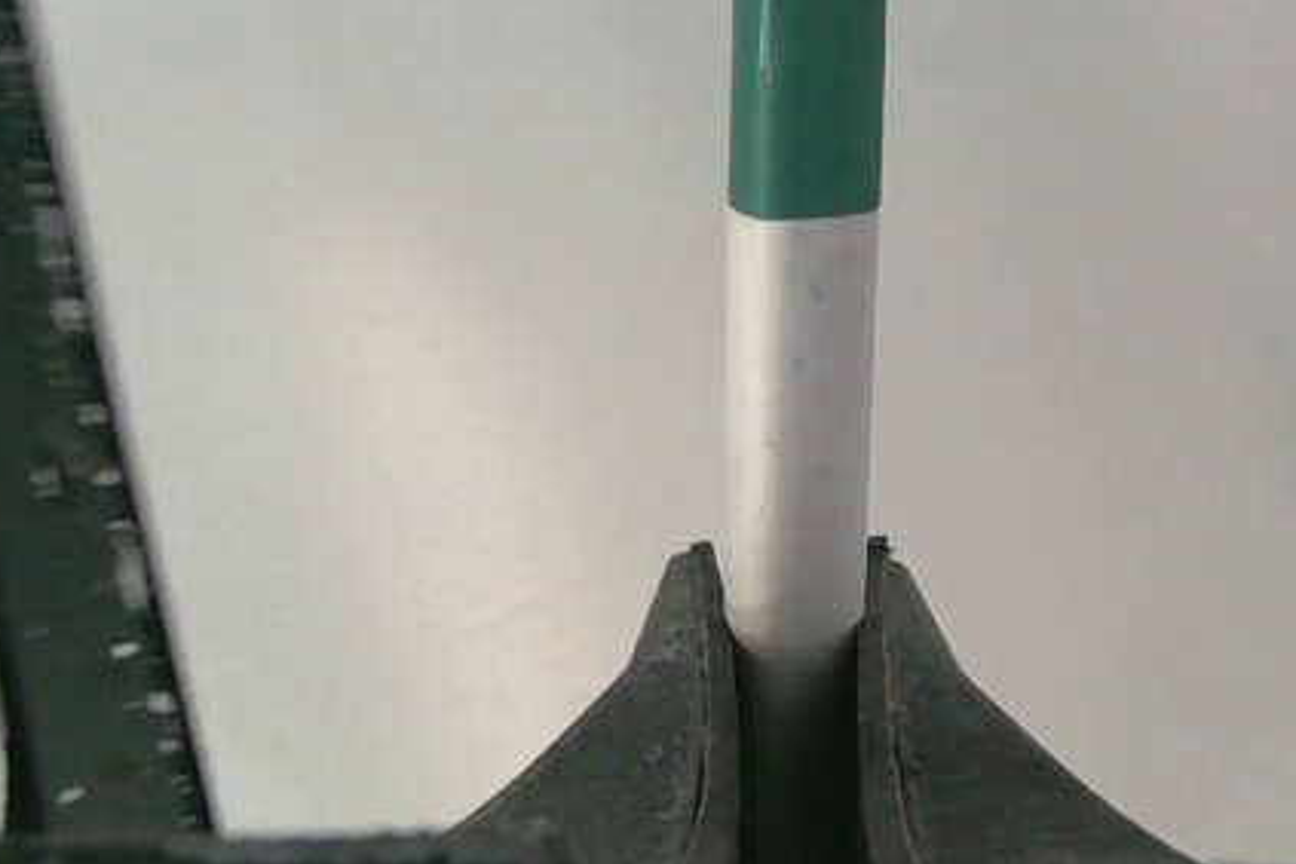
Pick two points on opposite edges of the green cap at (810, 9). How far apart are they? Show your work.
Physical size ≈ 1.1 cm
Edge pixels: (736, 7), (883, 12)
Size in the image = √((883 - 736)² + (12 - 7)²) = 147 px
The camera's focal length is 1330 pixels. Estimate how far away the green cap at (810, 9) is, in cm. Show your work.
Depth = focal length · physical size / size in the image = 1330 · 1.1 / 147 = 10.0 cm
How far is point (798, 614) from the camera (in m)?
0.112
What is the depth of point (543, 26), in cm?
34.8
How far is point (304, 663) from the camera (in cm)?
33.0
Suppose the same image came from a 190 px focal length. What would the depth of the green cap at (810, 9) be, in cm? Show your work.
Depth = focal length · physical size / size in the image = 190 · 1.1 / 147 = 1.4 cm
